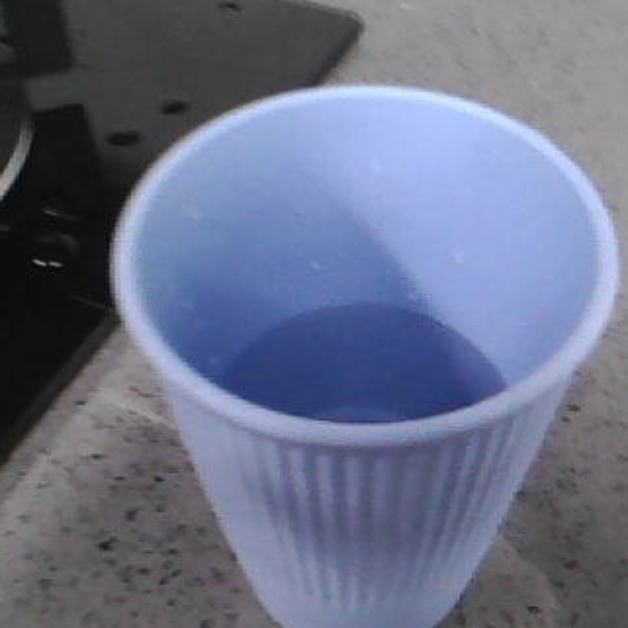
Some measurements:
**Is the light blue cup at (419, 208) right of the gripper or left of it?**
I'd say right.

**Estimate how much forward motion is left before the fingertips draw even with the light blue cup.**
The light blue cup is 9.6cm ahead.

